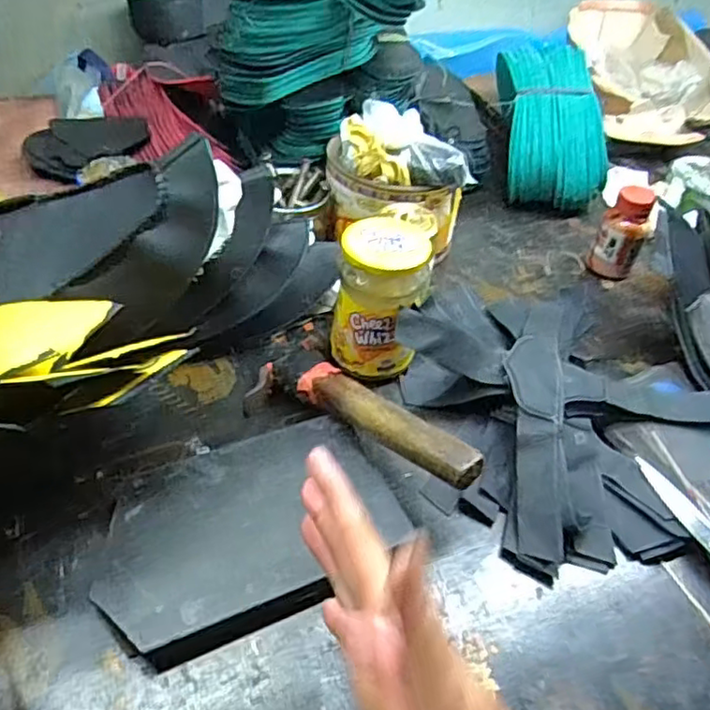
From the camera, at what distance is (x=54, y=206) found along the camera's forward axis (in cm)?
53.2

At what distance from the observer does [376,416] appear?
49.6 centimetres

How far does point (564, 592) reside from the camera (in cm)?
46.5

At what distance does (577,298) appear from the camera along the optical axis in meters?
0.694

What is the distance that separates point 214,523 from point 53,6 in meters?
1.191

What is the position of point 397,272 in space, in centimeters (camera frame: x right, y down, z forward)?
(3.4, -6.6, 52.2)

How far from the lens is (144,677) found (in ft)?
1.328

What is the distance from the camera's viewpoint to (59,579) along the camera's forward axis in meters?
0.445

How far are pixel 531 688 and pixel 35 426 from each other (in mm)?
388

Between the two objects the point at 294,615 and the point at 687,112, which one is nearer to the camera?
the point at 294,615

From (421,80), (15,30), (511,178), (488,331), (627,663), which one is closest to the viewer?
(627,663)

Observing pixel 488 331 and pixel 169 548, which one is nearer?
pixel 169 548

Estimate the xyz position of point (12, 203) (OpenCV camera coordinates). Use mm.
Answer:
(-283, -125, 537)

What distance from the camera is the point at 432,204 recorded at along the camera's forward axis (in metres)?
0.671

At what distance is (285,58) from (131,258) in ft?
0.950

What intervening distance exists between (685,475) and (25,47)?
4.389ft

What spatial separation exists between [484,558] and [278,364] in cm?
22.8

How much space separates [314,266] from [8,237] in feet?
0.855

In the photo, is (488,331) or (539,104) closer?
(488,331)

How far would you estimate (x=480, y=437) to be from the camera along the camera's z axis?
55.6 cm

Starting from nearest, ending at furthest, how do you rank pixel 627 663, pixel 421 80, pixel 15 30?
pixel 627 663
pixel 421 80
pixel 15 30

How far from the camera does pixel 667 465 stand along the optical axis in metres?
0.532

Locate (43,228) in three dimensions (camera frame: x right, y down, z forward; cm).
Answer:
(-25.3, -10.3, 53.0)
